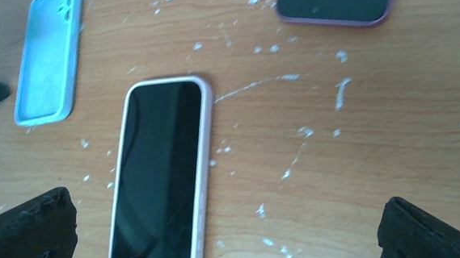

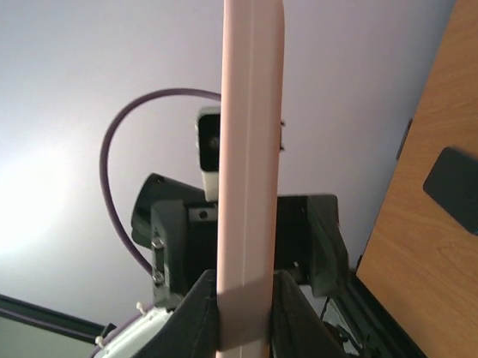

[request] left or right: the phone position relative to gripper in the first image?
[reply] Left.
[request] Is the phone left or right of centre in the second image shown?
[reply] Right.
